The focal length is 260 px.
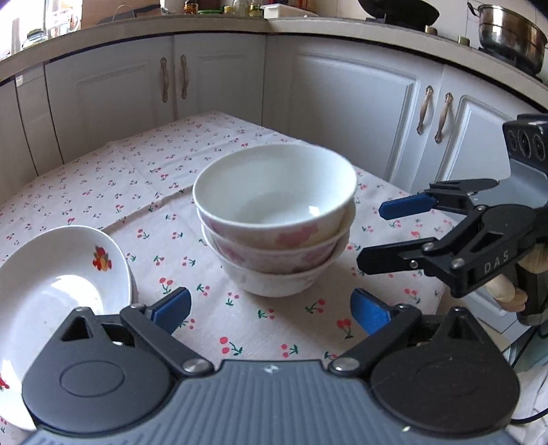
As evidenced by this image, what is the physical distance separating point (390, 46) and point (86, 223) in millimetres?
776

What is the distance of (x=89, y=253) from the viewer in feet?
0.591

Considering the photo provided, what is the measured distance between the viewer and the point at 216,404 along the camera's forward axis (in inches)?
1.67

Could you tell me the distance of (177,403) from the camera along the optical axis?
4.1 centimetres

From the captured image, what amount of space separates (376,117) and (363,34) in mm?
255

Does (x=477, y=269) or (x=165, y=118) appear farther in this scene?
(x=165, y=118)

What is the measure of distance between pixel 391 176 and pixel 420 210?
0.574 m

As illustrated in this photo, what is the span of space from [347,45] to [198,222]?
2.278ft

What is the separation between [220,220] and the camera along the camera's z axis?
0.133m

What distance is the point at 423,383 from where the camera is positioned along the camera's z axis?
0.044 meters

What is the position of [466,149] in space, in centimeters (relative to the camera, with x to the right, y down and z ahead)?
(50.1, -20.9, 48.9)

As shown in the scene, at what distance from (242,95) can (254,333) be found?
88.7cm

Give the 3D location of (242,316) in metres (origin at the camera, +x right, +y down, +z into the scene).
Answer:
(-0.022, 0.065, 0.184)

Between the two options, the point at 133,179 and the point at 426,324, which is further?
the point at 133,179

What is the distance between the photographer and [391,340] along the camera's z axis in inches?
2.81

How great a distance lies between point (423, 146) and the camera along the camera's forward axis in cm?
58.7

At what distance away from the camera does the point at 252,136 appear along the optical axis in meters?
0.451

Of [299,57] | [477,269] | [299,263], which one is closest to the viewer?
[477,269]

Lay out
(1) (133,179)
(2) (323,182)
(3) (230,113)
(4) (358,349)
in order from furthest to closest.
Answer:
(3) (230,113) → (1) (133,179) → (2) (323,182) → (4) (358,349)

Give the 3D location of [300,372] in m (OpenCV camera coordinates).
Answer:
(0.007, 0.035, 0.055)

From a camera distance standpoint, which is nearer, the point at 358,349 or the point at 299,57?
the point at 358,349

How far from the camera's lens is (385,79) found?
0.571m

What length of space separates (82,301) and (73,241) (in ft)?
0.182
